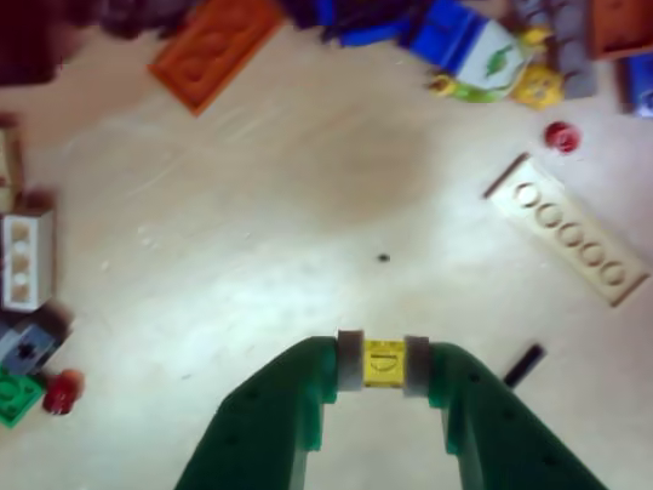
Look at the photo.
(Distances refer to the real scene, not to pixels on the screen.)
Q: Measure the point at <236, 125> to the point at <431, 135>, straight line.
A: Looks like 1.6 inches.
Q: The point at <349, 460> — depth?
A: Around 4.2 inches.
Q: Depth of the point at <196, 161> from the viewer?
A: I'd estimate 3.6 inches.
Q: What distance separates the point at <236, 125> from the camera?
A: The depth is 3.5 inches.
